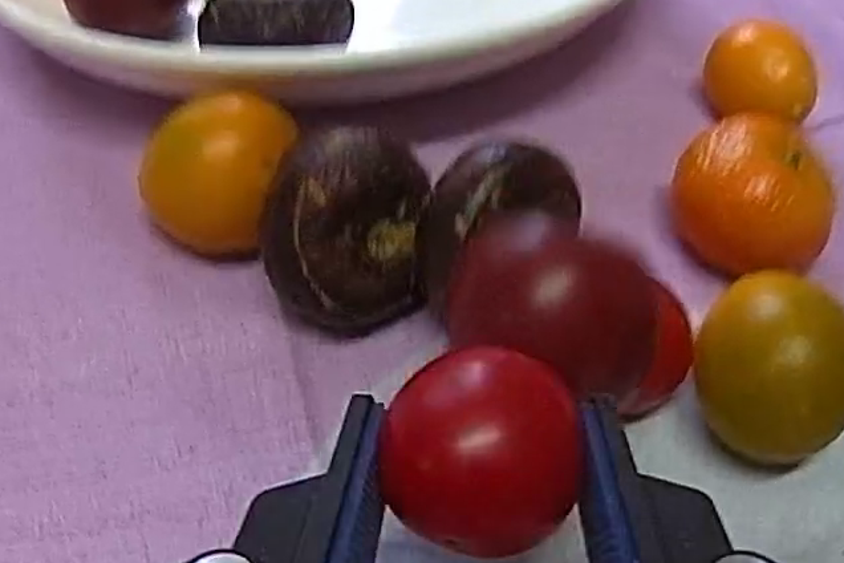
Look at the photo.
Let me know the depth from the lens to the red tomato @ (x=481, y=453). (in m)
0.104
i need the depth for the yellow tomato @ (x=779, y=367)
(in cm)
15.0
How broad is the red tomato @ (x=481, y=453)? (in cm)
2.7
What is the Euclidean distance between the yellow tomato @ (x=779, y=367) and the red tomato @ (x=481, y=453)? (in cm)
7.4
